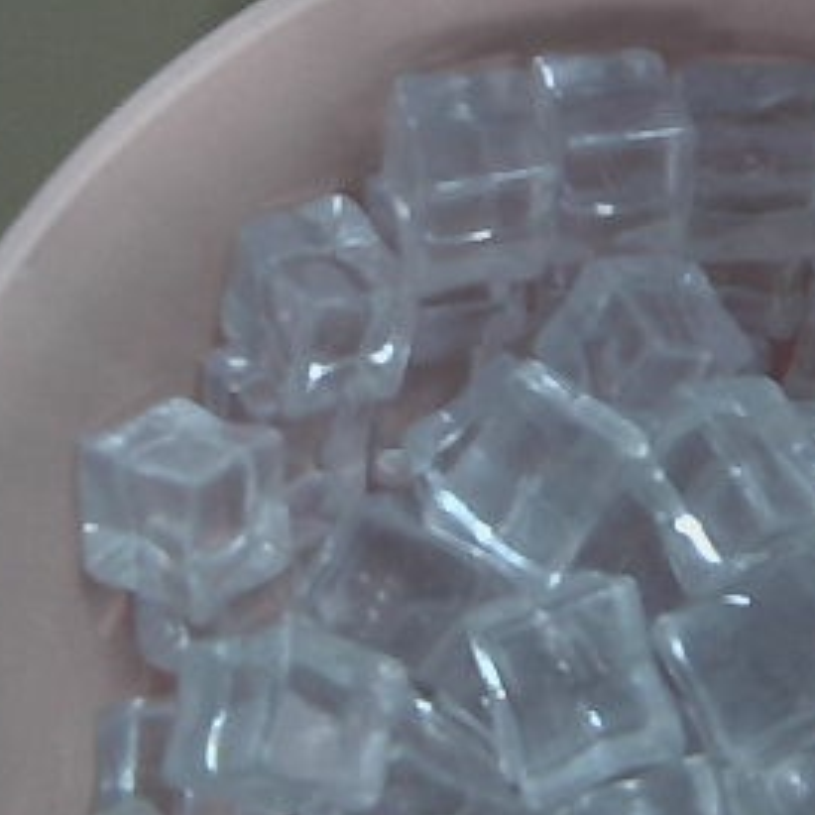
The cube at (581, 709) is roughly 2.4 cm across.
In this image, the depth of the cube at (581, 709) is roughly 18.5 cm.
